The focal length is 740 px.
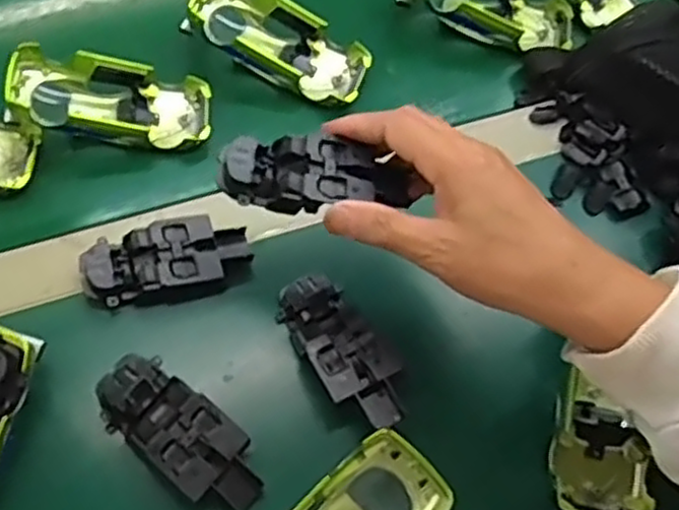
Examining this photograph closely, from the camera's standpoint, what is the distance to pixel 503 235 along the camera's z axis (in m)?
0.346

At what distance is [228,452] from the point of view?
15.46 inches

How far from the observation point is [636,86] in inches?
20.57

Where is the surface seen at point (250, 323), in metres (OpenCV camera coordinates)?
(-0.054, 0.041, 0.447)

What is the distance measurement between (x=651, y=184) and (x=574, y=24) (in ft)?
0.490

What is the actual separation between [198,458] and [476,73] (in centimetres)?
36.1

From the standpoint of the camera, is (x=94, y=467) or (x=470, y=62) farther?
(x=470, y=62)

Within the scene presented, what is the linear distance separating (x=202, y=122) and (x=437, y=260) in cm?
22.5

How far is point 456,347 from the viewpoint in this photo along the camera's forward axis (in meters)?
0.502

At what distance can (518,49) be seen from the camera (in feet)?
1.860

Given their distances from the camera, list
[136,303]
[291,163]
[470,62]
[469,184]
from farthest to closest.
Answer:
[470,62]
[136,303]
[291,163]
[469,184]

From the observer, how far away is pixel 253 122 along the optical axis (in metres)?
0.534

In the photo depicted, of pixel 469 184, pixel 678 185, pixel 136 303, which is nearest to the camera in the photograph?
pixel 469 184

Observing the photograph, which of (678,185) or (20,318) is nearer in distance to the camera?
(20,318)

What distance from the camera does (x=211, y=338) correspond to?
1.438ft

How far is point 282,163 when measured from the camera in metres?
0.394

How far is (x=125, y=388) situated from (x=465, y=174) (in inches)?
8.25

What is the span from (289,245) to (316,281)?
0.122ft

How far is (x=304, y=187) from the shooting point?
0.374 meters

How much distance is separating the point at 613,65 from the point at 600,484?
272mm

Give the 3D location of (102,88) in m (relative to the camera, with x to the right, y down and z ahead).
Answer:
(-0.164, -0.115, 0.493)

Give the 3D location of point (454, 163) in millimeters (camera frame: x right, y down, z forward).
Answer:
(53, -43, 354)

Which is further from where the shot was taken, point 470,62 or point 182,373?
point 470,62
